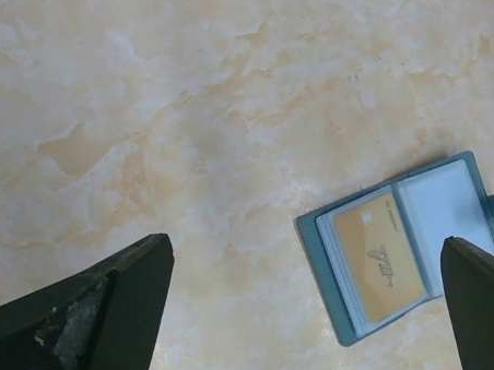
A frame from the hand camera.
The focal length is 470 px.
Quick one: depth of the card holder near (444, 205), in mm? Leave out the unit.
374
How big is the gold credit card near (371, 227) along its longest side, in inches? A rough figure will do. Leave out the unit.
3
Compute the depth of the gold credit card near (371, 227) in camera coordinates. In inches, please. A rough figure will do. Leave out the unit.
14
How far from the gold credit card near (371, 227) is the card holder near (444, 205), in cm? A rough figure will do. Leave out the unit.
6
